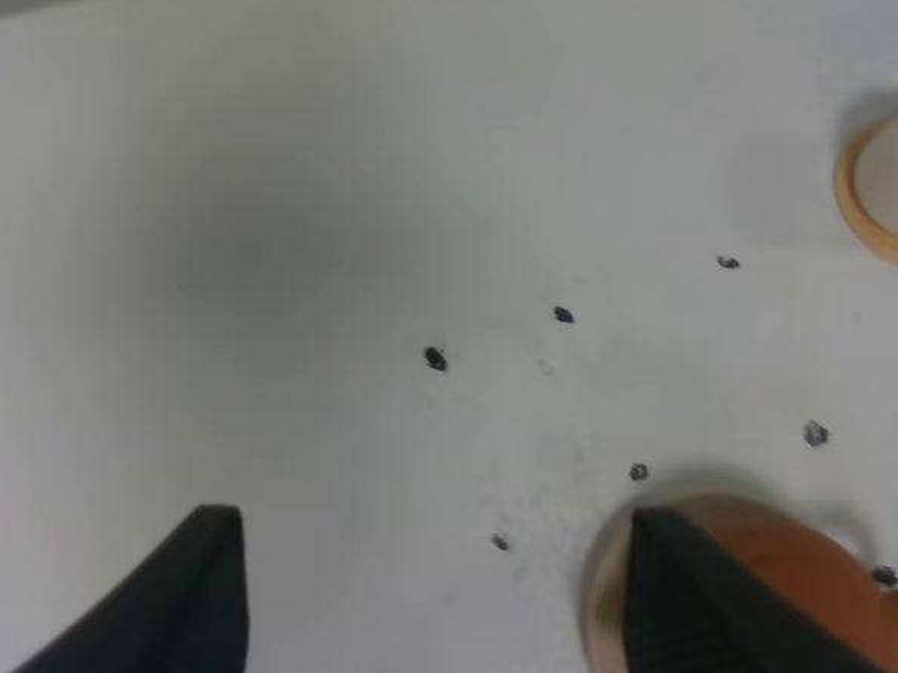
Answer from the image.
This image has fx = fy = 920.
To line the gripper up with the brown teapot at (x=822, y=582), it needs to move 138 mm to the right.
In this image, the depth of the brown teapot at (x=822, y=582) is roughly 323 mm.
